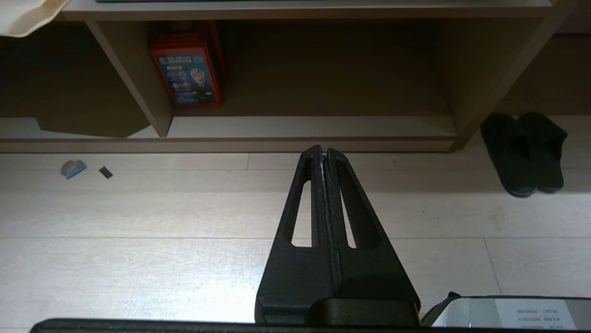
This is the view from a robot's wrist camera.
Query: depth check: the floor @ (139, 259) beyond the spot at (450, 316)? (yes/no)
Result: Yes.
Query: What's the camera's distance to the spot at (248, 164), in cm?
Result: 83.6 centimetres.
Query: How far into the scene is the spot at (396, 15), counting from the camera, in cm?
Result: 51.4 centimetres.
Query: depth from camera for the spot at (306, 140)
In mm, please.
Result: 800 millimetres.
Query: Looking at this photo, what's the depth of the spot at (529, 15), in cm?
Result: 51.0 centimetres.
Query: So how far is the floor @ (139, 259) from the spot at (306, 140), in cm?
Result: 50.0 centimetres.
